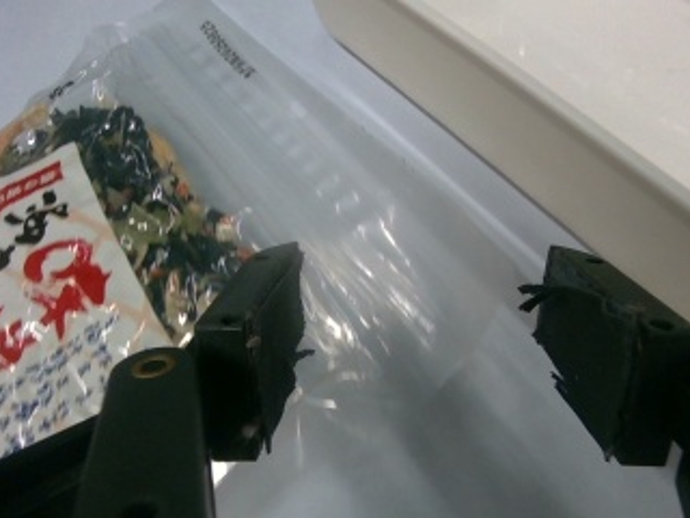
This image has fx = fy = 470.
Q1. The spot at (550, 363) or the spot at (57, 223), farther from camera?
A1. the spot at (57, 223)

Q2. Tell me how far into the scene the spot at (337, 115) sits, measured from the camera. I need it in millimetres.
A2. 171 millimetres

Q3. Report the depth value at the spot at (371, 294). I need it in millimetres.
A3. 141 millimetres

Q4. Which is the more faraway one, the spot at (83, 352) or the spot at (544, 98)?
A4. the spot at (83, 352)

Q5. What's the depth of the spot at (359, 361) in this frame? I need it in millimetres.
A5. 134 millimetres

